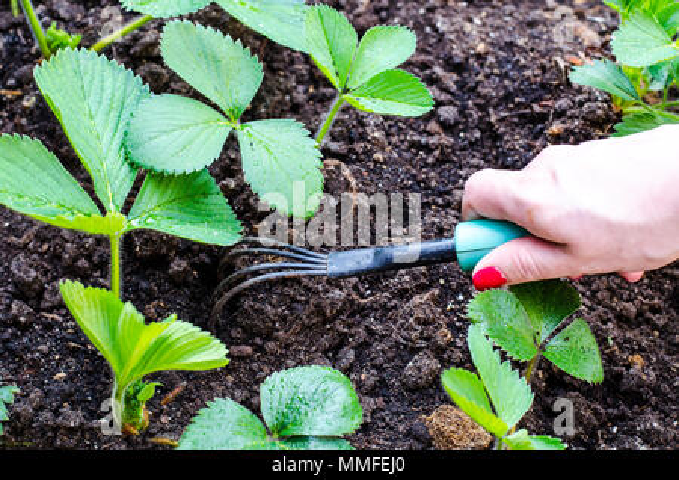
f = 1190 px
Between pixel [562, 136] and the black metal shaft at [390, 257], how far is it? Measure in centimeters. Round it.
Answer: The distance is about 19 cm.
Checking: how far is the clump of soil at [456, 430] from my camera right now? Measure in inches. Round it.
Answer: 27 in.
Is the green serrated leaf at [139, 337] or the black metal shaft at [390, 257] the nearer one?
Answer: Pretty sure it's the green serrated leaf.
